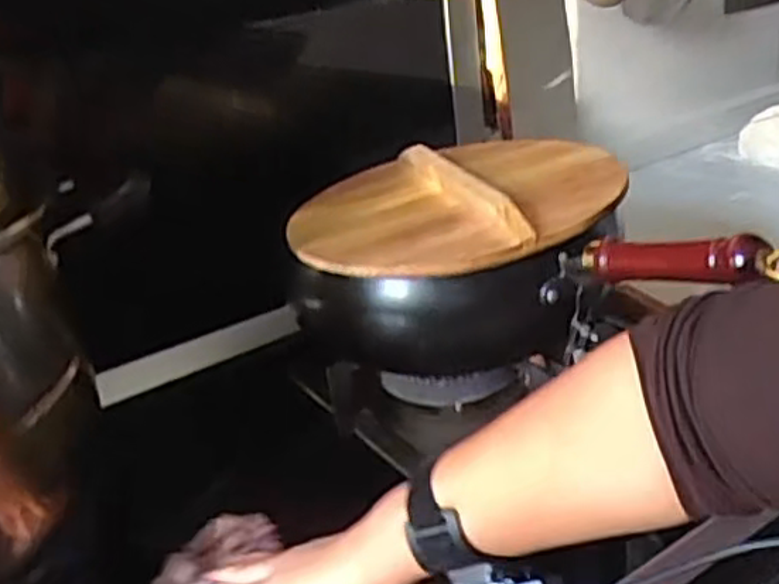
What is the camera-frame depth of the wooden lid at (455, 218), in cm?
72.7
